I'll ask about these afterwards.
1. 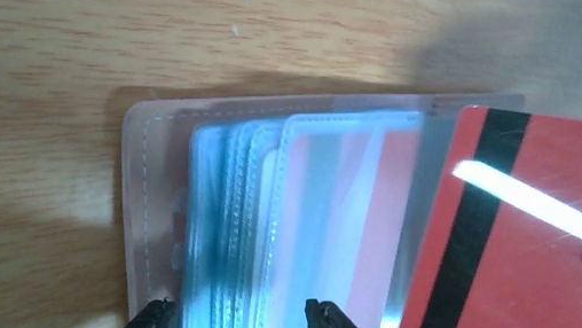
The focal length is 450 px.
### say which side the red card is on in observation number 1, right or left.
right

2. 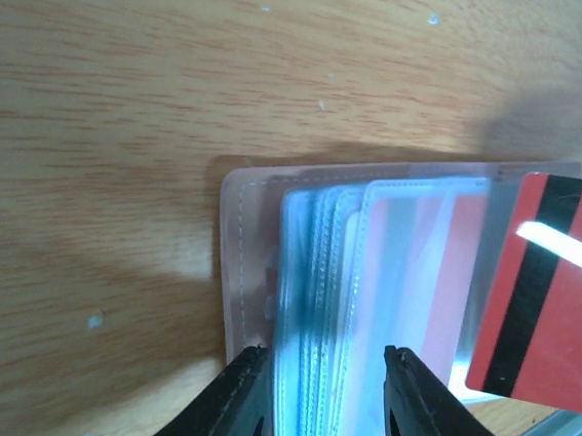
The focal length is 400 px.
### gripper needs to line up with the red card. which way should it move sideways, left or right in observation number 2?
right

